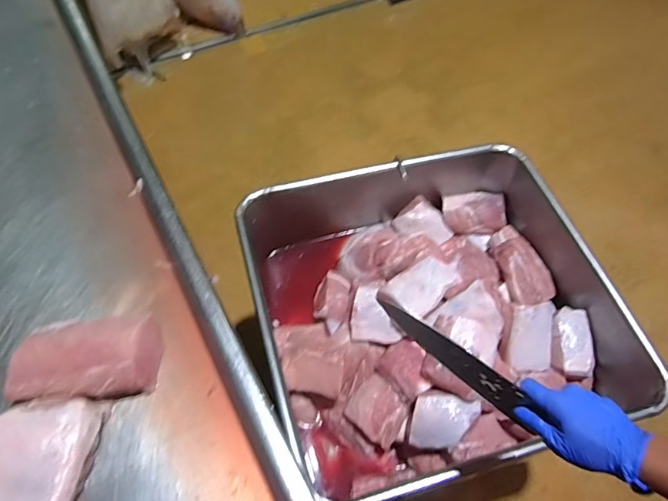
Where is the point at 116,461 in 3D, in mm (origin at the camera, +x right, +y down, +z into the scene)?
(-290, 284, 650)

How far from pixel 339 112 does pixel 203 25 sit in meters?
0.960

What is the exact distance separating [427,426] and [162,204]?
62.9 centimetres

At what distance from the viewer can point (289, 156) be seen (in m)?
1.935

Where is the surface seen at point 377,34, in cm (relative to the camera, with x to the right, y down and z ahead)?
(21.7, -104.8, 224.0)

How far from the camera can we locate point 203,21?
2410 mm

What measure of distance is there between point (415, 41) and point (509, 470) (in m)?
1.835

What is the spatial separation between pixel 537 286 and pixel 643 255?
1.181 m

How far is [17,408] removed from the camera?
639mm

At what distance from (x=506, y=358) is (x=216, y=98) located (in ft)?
6.512

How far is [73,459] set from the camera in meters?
0.612

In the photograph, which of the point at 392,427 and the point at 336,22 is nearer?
the point at 392,427

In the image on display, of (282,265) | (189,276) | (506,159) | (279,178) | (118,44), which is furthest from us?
(118,44)

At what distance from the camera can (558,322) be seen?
3.129 ft

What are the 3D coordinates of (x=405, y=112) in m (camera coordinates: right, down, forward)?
(0.332, -0.632, 2.104)

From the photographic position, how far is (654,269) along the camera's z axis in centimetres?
179.5

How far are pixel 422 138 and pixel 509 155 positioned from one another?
1.089 metres

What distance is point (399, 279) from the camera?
3.250 feet

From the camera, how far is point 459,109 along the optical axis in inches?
82.84

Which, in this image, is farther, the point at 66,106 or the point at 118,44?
the point at 118,44

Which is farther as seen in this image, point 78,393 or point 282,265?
point 282,265

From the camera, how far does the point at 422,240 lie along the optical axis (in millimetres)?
1038

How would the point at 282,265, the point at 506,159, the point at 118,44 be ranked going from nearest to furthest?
1. the point at 506,159
2. the point at 282,265
3. the point at 118,44
